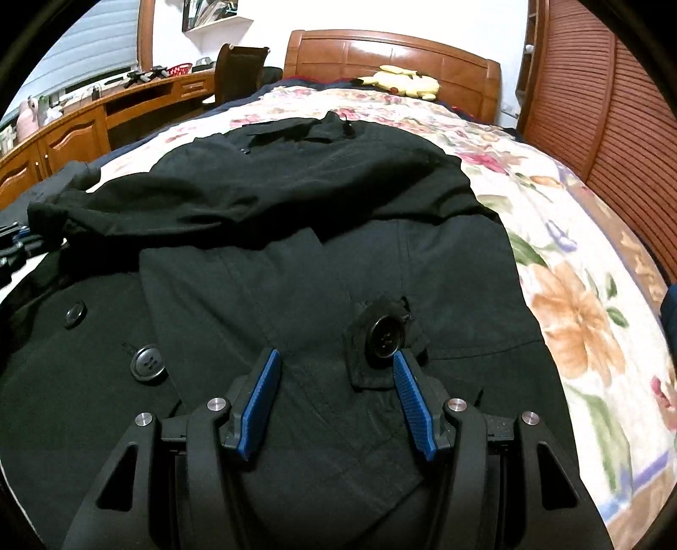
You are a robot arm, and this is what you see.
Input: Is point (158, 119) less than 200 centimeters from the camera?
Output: Yes
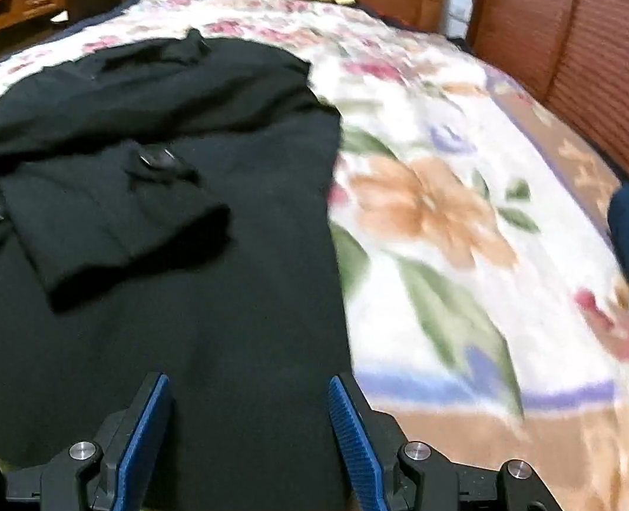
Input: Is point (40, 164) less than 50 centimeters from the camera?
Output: Yes
